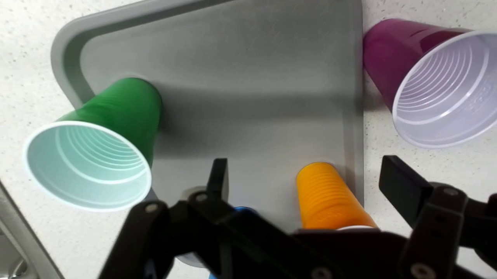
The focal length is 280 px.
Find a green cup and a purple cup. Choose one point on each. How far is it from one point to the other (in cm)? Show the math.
Green cup: pixel (88, 152), depth ≈ 26.8 cm
Purple cup: pixel (406, 59), depth ≈ 20.2 cm
Difference in the image plane ≈ 27.4 cm
Depth difference = 26.8 - 20.2 = 6.6 cm
Straight-line distance = √(difference in the image plane² + depth difference²) = √(27.4² + 6.6²) = 28.2 cm
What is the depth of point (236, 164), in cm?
37.6
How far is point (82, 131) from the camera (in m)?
0.263
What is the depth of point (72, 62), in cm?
28.3
